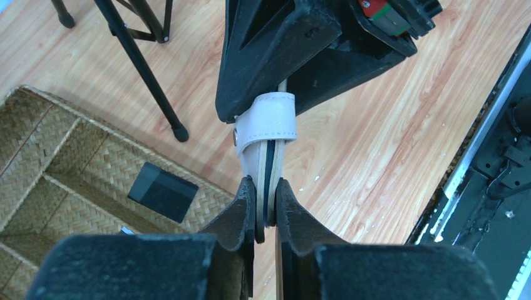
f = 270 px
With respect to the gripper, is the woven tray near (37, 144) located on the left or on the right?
I'm going with left.

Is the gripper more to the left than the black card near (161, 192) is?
No.

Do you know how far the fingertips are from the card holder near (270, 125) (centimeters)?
4.1 cm in a straight line.

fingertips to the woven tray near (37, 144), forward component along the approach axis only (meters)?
Still 0.169 m.

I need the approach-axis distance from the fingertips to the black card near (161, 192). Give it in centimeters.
It's 10.6 cm.

